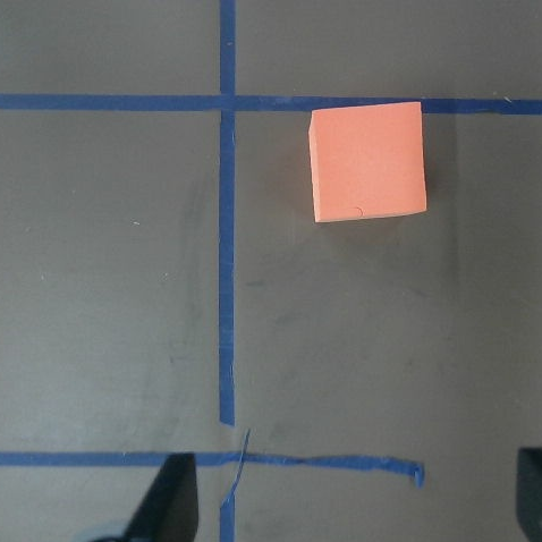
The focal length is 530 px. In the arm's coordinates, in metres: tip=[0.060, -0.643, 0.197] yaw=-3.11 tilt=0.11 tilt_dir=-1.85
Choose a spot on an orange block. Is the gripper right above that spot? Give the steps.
Orange block: pixel (365, 147)
Spot straight below the gripper: (324, 360)
Gap right in the image ≈ 0.022 m
Gap up in the image ≈ 0.126 m
Image right, in the arm's axes = (cos(yaw), sin(yaw)) = (cos(-3.11), sin(-3.11)) = (-1.000, -0.032)
Image up, in the arm's axes = (-sin(yaw), cos(yaw)) = (0.032, -1.000)
Move = gap right × image right + gap up × image up = 0.022 × (-1.000, -0.032) + 0.126 × (0.032, -1.000) = (-0.018, -0.127) m
New position = tip + move = (0.060, -0.643) + (-0.018, -0.127) = (0.042, -0.770) m
Length of the move = √((-0.018)² + (-0.127)²) = 0.128 m
Lined up (within 0.02 m)? 0.128 ≥ 0.02, so no
